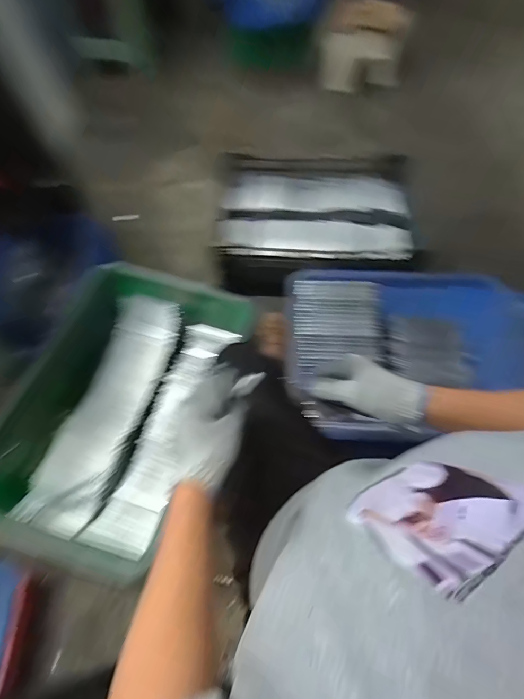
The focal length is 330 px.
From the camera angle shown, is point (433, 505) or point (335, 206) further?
point (335, 206)

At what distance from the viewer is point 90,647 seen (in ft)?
2.287

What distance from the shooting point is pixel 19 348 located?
84.2 cm

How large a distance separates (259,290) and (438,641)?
1.020 meters

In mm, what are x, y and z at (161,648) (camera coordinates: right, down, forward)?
(-70, 209, 233)

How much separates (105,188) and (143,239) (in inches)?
8.64

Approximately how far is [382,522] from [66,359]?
875 mm

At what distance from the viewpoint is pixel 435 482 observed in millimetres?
253

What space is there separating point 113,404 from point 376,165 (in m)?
1.129

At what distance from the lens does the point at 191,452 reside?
340mm

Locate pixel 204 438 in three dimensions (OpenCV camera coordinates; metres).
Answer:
(-0.059, 0.092, 0.345)

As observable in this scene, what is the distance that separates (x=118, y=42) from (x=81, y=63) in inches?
19.73

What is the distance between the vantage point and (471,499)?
0.726 ft

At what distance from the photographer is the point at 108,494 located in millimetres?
752

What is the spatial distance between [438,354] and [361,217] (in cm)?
55.4

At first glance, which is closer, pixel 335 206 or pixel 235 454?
pixel 235 454

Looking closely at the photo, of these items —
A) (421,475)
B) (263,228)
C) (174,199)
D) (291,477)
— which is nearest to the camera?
(421,475)

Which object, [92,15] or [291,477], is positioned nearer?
[291,477]

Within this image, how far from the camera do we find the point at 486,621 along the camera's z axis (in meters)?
0.148

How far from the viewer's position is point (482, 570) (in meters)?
0.174

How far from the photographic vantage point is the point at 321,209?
112.3cm

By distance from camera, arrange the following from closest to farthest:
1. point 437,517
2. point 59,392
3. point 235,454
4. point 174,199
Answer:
point 437,517 → point 235,454 → point 59,392 → point 174,199

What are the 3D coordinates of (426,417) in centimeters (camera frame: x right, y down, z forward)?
(18.2, 7.5, 37.2)
